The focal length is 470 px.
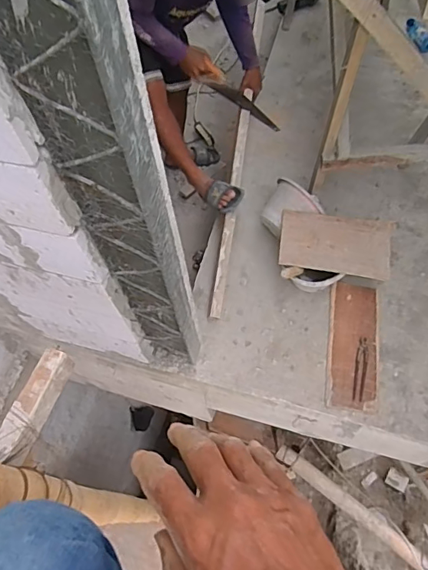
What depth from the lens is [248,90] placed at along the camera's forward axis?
1775 millimetres

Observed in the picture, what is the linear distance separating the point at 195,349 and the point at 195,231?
78.6 centimetres

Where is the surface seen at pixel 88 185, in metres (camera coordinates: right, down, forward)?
(-0.228, -0.179, 0.835)

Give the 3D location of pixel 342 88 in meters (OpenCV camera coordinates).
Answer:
(0.365, -0.557, 1.310)

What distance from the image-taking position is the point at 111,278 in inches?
43.63

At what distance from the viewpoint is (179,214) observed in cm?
222.9

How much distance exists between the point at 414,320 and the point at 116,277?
103.3cm

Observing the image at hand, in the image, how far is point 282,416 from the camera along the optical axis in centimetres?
160.7

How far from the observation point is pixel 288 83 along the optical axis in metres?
2.10

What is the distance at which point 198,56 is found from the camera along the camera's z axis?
157.4 centimetres

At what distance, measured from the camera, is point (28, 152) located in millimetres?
711

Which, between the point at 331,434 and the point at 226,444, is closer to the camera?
the point at 226,444

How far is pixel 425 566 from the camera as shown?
2.21 meters

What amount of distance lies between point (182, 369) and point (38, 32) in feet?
3.88

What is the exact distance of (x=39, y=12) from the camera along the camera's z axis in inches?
22.06

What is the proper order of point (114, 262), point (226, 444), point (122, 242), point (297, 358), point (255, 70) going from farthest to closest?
point (255, 70) > point (297, 358) > point (114, 262) > point (122, 242) > point (226, 444)

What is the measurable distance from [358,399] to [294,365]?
0.736 feet

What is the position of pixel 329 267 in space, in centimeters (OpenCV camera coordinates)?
(38.2, -5.9, 153.9)

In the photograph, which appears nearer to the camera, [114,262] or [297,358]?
[114,262]

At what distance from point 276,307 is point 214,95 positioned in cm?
125.6

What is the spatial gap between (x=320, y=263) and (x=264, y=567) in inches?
54.35

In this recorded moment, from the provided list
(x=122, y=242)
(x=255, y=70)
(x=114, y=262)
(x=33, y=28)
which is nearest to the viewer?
(x=33, y=28)

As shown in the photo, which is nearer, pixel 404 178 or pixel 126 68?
pixel 126 68
